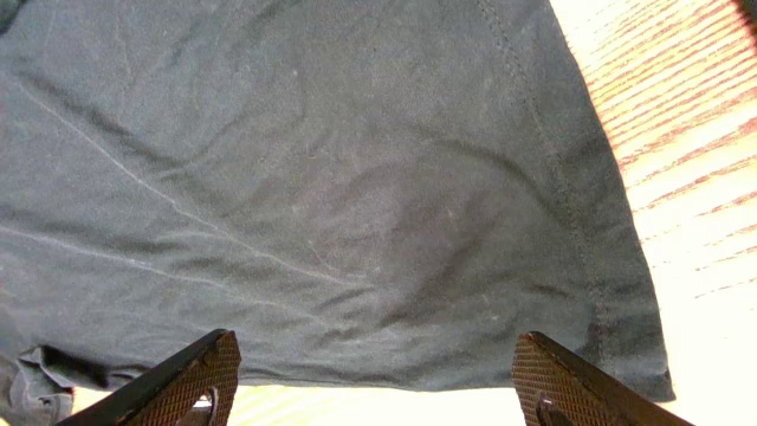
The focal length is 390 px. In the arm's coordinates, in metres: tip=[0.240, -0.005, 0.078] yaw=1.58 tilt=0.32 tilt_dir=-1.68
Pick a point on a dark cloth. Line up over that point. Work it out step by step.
Dark cloth: at (311, 175)
Going straight down, the gripper lands at: (437, 218)
Error right in the picture ≈ -0.062 m
Error up in the picture ≈ 0.014 m
Picture right, in the arm's axes = (cos(yaw), sin(yaw)) = (cos(1.58), sin(1.58)) = (-0.009, 1.000)
Picture up, in the arm's axes = (-sin(yaw), cos(yaw)) = (-1.000, -0.009)
Move = error right × picture right + error up × picture up = -0.062 × (-0.009, 1.000) + 0.014 × (-1.000, -0.009) = (-0.013, -0.062) m
New position = tip + move = (0.240, -0.005) + (-0.013, -0.062) = (0.227, -0.067) m
Length of the move = √((-0.013)² + (-0.062)²) = 0.063 m
Lined up before moving (within 0.02 m)? 0.063 ≥ 0.02, so no
